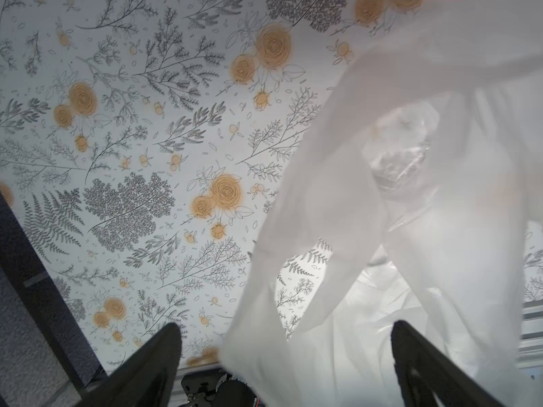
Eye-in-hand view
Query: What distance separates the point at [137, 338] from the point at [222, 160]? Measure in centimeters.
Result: Around 33.1 centimeters.
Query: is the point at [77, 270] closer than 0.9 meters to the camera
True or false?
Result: True.
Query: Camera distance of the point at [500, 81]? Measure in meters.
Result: Around 0.226 meters.
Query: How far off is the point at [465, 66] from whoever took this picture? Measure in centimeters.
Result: Around 22.9 centimeters.
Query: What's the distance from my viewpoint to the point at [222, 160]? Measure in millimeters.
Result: Around 301 millimeters.
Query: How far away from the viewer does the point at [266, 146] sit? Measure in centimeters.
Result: Around 28.6 centimeters.
